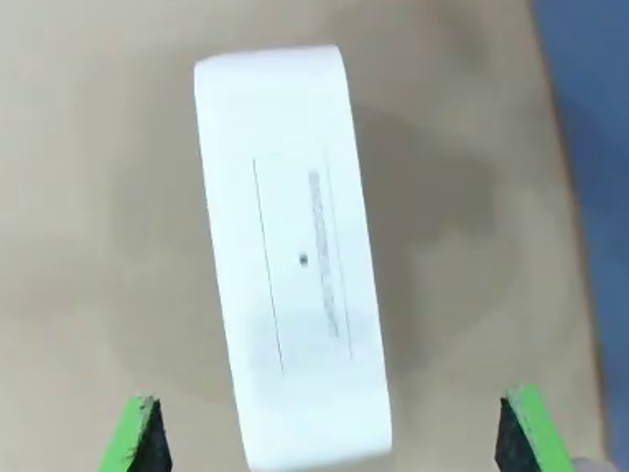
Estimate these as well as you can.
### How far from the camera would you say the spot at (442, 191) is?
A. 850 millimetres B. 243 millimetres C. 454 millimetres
B.

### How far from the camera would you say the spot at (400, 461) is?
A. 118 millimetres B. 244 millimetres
B.

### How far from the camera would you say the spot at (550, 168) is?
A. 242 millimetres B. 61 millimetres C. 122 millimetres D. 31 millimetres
A.

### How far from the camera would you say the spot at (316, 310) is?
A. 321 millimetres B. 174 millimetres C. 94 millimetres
B.

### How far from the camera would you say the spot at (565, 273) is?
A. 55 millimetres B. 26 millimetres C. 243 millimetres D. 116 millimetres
C.

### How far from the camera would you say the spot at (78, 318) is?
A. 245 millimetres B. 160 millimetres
A.

